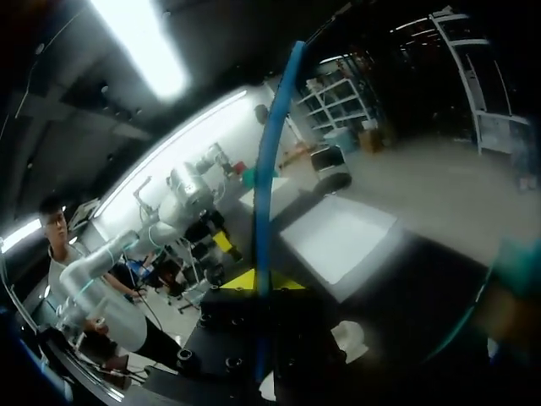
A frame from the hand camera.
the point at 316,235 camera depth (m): 0.62
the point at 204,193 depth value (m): 0.49
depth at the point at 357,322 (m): 0.34
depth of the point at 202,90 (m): 3.80
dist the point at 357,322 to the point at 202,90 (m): 5.14
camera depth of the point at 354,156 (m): 3.04
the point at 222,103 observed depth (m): 3.98
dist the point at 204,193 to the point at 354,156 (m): 3.30
